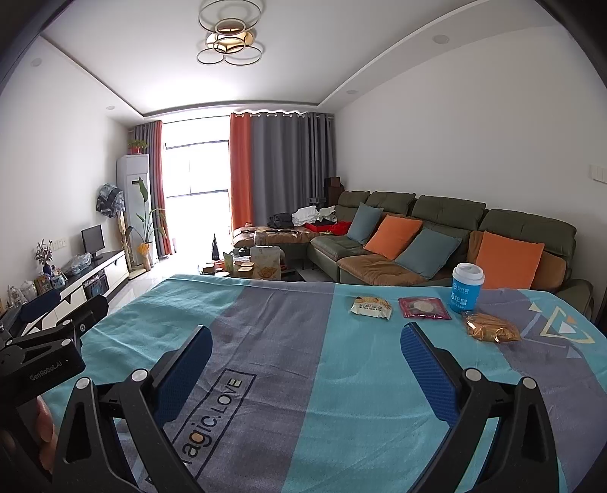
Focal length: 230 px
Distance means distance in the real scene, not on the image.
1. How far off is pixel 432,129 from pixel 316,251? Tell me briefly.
Somewhere around 1.62 m.
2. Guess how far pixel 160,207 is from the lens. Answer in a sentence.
I'd say 3.05 m.
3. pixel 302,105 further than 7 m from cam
no
